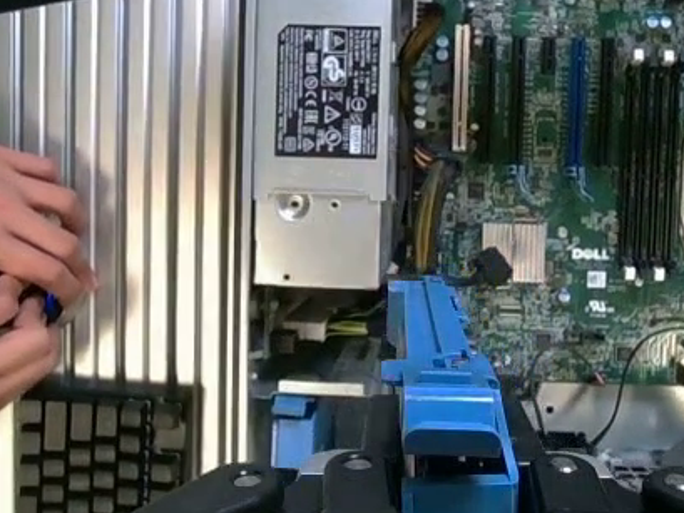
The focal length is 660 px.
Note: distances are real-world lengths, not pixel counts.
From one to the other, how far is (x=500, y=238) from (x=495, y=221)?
15mm

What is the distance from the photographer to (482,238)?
459 mm

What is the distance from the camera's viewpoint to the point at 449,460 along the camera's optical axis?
0.12 meters

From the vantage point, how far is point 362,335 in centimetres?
41.2

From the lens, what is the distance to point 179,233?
512 millimetres

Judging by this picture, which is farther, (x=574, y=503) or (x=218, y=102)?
(x=218, y=102)

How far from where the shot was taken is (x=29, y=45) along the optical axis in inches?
20.05

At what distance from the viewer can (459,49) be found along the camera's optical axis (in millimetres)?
442

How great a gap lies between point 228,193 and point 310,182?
0.19m

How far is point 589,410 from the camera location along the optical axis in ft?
1.57

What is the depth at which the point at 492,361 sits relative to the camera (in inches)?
18.64

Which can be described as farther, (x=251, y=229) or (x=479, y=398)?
(x=251, y=229)

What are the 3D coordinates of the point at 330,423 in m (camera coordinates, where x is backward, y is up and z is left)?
(-0.378, -0.095, 0.006)

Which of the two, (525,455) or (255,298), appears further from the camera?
(255,298)

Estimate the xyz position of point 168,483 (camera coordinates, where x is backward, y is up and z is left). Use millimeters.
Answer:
(-494, -165, 126)

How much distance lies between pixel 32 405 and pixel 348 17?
36.9cm

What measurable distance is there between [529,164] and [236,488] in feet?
1.31

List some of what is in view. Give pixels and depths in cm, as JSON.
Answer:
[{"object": "keyboard", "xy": [94, 453], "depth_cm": 49.6}]
